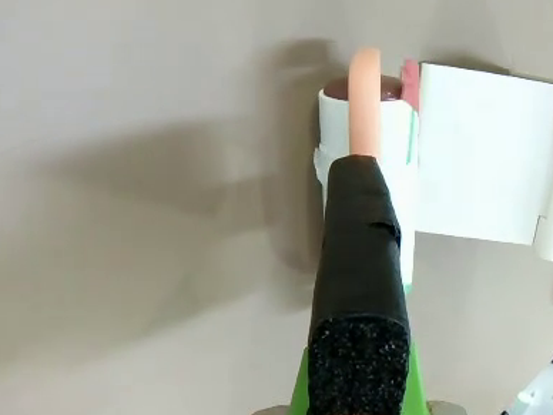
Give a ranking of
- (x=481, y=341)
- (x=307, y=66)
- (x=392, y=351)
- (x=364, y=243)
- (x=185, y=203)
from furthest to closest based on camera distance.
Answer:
(x=481, y=341) > (x=307, y=66) > (x=185, y=203) > (x=364, y=243) > (x=392, y=351)

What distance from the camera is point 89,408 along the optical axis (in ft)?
0.65

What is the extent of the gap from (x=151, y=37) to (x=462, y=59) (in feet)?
0.71

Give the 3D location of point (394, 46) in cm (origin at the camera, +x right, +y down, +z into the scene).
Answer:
(6.2, -8.7, 26.3)

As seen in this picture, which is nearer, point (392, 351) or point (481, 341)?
point (392, 351)

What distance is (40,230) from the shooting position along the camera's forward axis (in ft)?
0.55

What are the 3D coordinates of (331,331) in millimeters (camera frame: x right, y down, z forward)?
(10, 23, 94)

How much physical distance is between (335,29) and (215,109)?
0.07m

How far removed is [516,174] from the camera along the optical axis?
28.3 centimetres

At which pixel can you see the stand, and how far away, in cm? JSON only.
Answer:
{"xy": [485, 154], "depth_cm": 28.5}

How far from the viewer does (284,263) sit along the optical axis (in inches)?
10.00

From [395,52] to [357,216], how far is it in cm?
17.0

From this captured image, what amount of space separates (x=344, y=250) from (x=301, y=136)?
0.428 feet

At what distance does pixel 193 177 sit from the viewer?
206mm

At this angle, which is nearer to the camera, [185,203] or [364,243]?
[364,243]

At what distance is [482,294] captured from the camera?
0.43 m

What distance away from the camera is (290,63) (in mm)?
221

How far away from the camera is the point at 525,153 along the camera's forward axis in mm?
278
